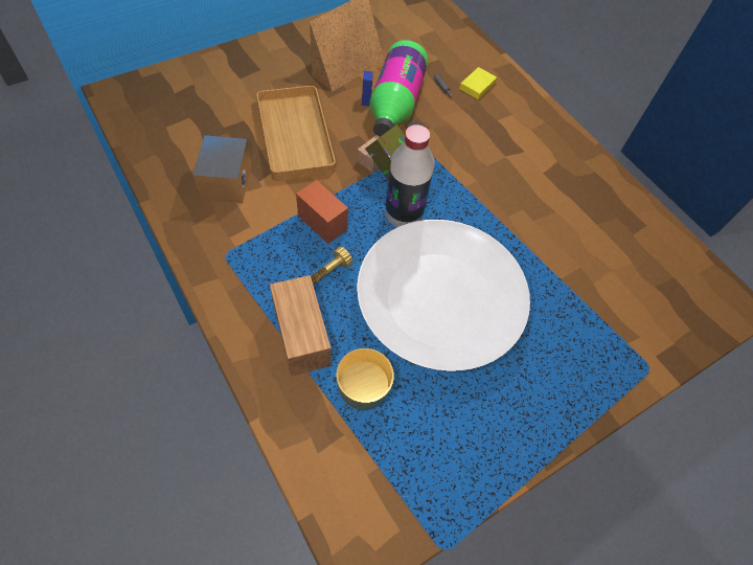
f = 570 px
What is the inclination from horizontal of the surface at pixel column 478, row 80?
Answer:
Around 0 deg.
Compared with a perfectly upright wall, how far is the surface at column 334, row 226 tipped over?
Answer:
Around 0 deg.
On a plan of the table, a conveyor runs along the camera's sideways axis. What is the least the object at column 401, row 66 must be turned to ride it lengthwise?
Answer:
Around 76 deg.
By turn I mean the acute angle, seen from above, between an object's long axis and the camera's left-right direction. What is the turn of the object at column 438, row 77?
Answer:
Around 63 deg.
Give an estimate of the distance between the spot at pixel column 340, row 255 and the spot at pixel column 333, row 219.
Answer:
Around 5.0 centimeters.
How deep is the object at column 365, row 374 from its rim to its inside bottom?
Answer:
Around 3.1 centimeters.
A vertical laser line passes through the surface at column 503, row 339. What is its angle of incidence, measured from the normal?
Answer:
Around 34 deg.
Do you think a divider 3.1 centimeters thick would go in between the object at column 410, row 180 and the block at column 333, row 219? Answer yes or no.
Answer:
Yes.
